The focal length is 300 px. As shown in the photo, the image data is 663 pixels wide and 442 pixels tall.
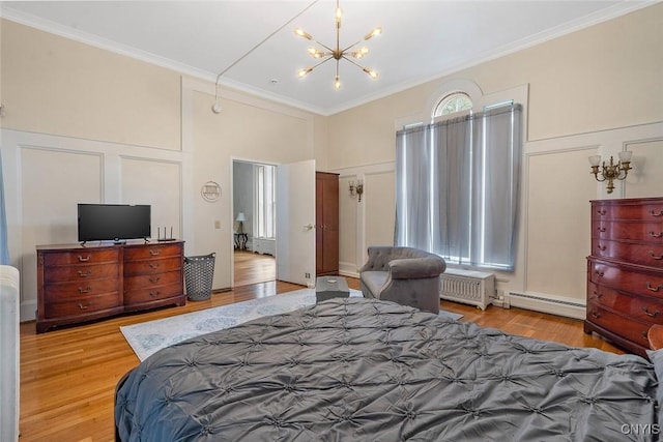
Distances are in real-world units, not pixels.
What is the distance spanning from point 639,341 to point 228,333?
331 centimetres

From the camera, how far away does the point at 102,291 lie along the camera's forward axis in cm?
351

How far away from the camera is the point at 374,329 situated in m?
1.66

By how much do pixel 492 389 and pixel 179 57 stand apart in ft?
16.7

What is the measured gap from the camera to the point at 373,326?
5.58ft

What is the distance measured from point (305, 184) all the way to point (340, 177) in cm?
117

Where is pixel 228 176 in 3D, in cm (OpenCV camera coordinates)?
(-174, -75, 513)

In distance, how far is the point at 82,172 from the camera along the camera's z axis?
3.80 metres

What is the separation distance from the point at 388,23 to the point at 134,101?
3.48 meters

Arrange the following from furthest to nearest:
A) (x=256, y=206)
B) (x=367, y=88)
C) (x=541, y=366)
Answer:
(x=256, y=206) → (x=367, y=88) → (x=541, y=366)

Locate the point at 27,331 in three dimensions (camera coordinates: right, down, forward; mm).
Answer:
(-3244, 1183, 3242)

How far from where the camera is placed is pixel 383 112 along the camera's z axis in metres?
5.55

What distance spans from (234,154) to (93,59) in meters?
2.12

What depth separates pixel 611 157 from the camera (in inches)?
131

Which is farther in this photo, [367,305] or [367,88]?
[367,88]

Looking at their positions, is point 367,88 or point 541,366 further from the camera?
point 367,88

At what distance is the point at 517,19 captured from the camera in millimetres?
3471

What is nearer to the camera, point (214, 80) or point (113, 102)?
point (113, 102)

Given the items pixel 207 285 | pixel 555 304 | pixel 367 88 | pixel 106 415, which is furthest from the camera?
pixel 367 88

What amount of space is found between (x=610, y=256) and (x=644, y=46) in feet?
7.41

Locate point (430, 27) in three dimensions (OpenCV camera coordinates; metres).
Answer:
(1.17, -2.29, 3.59)

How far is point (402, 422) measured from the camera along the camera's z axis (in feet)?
3.09

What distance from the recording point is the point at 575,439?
2.78 ft
